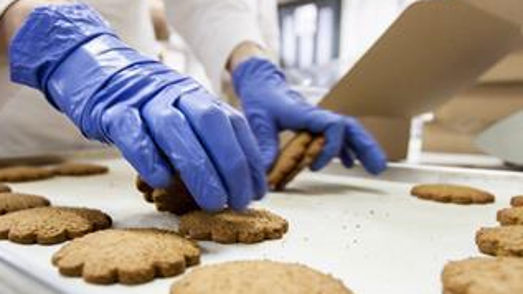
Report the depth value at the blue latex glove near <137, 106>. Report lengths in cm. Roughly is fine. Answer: 35 cm
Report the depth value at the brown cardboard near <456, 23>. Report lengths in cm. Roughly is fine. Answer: 49 cm
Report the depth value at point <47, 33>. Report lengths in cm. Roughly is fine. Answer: 36 cm
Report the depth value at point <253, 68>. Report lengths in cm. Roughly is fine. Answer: 58 cm
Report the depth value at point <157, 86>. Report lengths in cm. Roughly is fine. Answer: 36 cm
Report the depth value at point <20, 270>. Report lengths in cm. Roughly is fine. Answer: 24 cm
